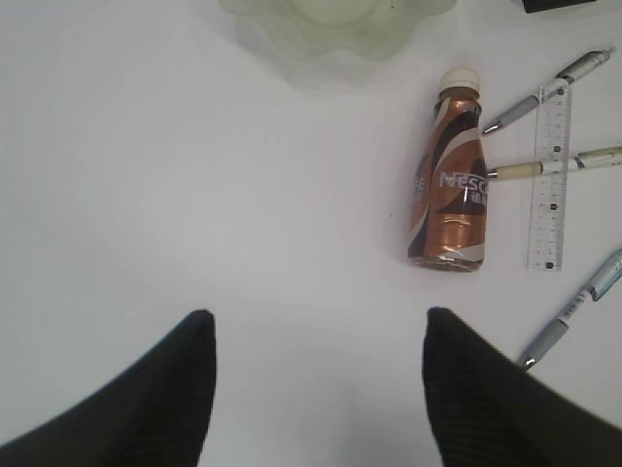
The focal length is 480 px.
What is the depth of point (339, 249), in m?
0.406
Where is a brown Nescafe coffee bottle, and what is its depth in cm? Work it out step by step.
Pixel: (448, 231)
Opposite edges: (419, 167), (486, 172)
Size in pixels = √((486 - 419)² + (172 - 167)²) = 67 px
Real size ≈ 5.0 cm
Distance = focal length · real size / size in pixels = 480 · 5.0 / 67 = 35.8 cm
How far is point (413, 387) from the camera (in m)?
0.386
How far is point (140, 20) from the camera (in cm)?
44.3
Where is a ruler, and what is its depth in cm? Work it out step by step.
Pixel: (545, 255)
Opposite edges: (544, 269), (556, 80)
Size in pixels = √((556 - 544)² + (269 - 80)²) = 189 px
Real size ≈ 16.6 cm
Distance = focal length · real size / size in pixels = 480 · 16.6 / 189 = 42.2 cm
